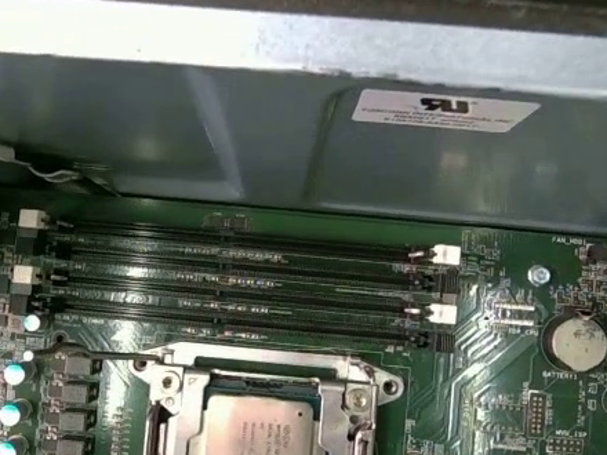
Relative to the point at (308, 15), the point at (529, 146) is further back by 2.3 in.
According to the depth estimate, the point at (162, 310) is 8.0 in from the camera.
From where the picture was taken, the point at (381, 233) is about 8.2 in away.
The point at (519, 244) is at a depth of 8.4 in.
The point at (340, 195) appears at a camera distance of 7.2 in.
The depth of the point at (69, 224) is 8.0 in.
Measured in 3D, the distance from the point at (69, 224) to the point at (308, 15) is 6.6 in.
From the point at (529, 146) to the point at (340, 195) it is 2.9 in.
